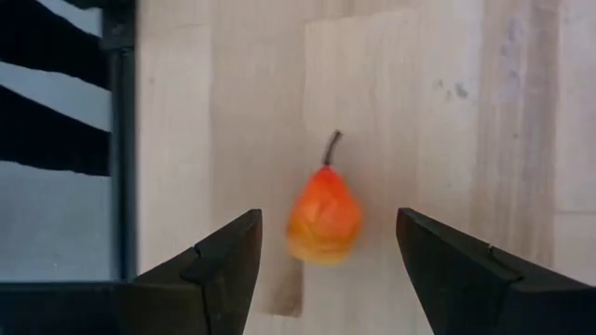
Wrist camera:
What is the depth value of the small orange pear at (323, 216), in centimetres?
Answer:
11.0 centimetres or so.
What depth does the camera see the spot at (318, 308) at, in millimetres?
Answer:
It's 133 millimetres away.
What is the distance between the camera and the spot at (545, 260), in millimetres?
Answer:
The spot at (545, 260) sits about 108 millimetres away.
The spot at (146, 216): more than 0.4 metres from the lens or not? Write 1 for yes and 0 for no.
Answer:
0
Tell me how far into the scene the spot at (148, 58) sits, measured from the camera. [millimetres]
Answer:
It's 158 millimetres away.
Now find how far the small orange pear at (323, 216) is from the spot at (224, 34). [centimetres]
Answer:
10.0 centimetres
